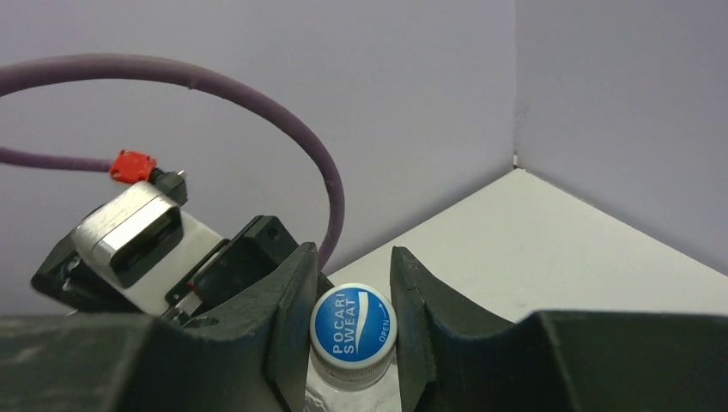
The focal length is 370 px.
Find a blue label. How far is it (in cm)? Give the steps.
Pixel: (352, 317)
Edges: (319, 308), (385, 341)
Size in pixels = √((385 − 319)² + (341 − 308)²) = 74 px
Physical size ≈ 2.4 cm
Distance = focal length × physical size ÷ size in pixels = 370 × 2.4 ÷ 74 = 12.0 cm
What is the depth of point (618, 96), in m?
0.61
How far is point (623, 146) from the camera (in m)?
0.65
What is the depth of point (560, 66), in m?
0.68
